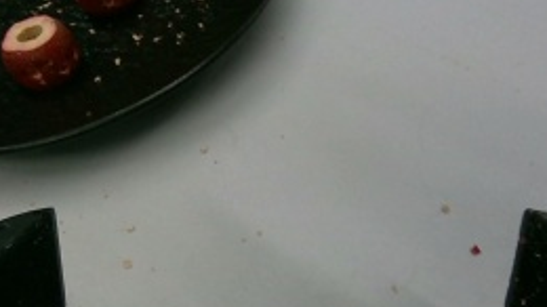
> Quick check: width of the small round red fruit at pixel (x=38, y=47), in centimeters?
about 2.9 cm
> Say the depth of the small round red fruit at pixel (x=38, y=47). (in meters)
about 0.177 m
